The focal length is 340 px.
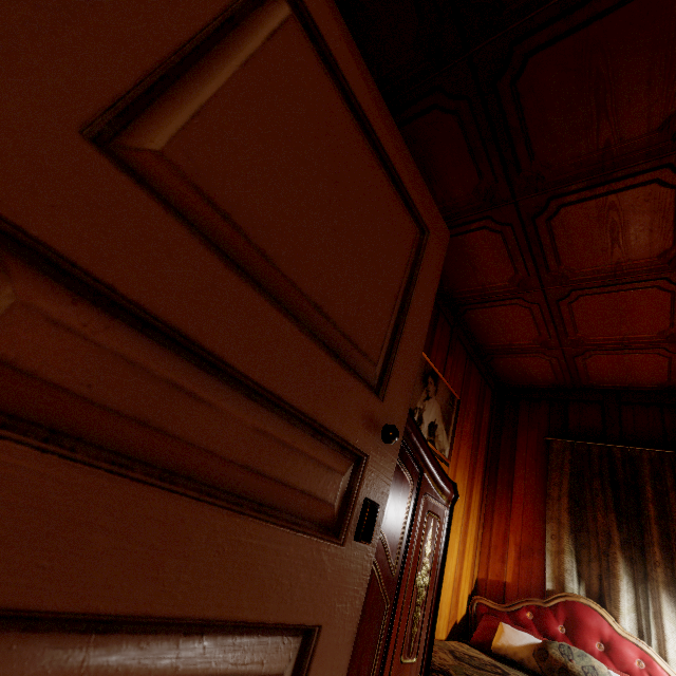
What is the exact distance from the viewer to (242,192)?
642 mm

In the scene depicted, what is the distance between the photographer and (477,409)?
350 cm

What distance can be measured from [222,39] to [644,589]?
13.0 feet

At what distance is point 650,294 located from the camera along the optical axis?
7.53 feet

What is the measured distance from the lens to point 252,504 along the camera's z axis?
0.64m

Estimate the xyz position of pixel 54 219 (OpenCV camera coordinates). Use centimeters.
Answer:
(-36, -15, 42)

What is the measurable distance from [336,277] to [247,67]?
457 mm

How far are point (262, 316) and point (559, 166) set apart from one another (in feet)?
6.45

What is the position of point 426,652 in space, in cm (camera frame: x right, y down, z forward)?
(36, 128, 138)

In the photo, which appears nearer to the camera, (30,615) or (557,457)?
(30,615)

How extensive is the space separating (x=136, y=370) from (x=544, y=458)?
155 inches

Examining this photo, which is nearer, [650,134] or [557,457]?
[650,134]

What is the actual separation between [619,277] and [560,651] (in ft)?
8.27

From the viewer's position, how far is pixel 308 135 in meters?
0.79

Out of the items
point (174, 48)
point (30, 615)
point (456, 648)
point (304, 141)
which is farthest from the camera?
point (456, 648)

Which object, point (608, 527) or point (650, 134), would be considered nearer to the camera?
point (650, 134)

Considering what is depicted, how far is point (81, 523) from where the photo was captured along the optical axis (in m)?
0.42

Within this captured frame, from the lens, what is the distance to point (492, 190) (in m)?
2.04

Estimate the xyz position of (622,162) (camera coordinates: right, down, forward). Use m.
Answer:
(1.43, -0.89, 1.70)

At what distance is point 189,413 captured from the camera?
1.76ft

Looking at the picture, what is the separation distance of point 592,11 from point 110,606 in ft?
7.35

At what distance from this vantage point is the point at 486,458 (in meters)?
3.59

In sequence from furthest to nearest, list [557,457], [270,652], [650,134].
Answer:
1. [557,457]
2. [650,134]
3. [270,652]
